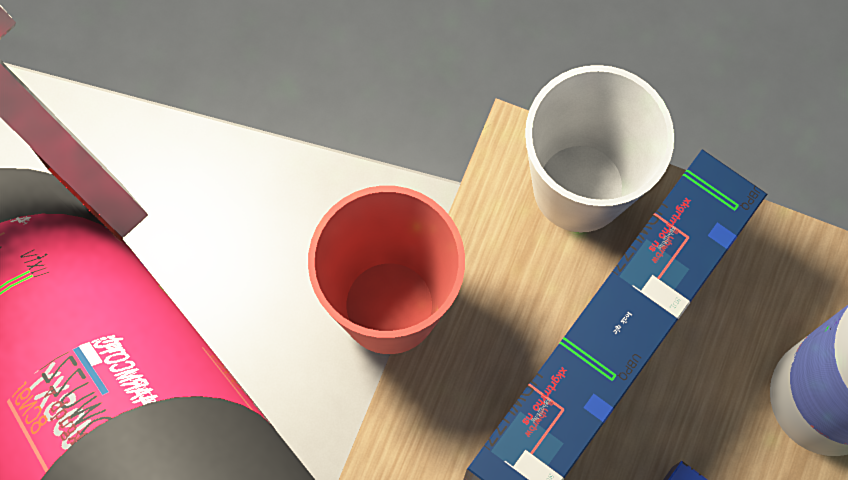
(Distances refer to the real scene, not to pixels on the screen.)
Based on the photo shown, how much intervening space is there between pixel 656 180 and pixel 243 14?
898 millimetres

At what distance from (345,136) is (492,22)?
0.19 meters

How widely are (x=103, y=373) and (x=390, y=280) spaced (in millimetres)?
375

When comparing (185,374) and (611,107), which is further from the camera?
(611,107)

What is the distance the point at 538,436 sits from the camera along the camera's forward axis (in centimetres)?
64.1

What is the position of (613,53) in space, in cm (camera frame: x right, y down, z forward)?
(19.4, -19.0, 148.8)

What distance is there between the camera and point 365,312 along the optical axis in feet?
2.41

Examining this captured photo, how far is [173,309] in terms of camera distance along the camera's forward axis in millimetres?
418

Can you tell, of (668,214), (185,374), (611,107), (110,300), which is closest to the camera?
(185,374)

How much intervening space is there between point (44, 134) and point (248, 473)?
137 mm

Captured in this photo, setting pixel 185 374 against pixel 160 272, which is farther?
pixel 160 272

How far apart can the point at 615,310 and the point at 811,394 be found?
0.319 feet

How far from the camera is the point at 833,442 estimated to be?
2.250 feet

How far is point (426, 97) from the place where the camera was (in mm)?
1473

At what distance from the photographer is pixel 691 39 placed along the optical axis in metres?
1.49

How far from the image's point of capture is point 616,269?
0.66 m

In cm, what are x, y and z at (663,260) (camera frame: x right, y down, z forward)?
(10.9, 0.9, 66.2)

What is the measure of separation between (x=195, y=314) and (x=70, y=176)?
1.024 ft

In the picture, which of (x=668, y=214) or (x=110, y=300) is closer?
(x=110, y=300)

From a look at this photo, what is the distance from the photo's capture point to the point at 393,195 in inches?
26.02

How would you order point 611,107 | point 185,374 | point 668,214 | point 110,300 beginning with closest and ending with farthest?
point 185,374 → point 110,300 → point 668,214 → point 611,107

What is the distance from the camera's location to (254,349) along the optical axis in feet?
2.40

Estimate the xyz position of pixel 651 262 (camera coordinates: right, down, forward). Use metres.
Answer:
(0.103, 0.010, 0.662)
